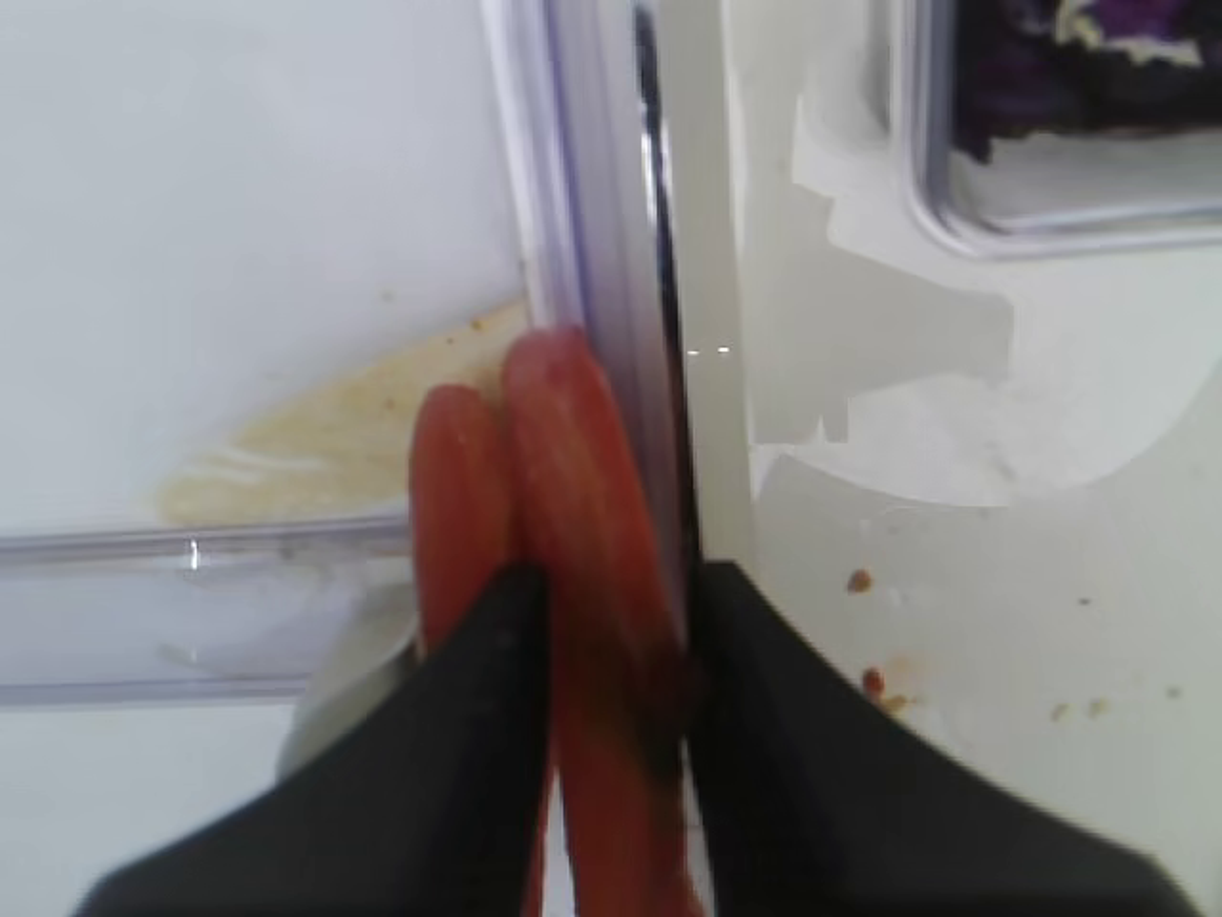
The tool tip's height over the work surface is 3.7cm.
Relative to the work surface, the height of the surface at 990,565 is 0.0cm.
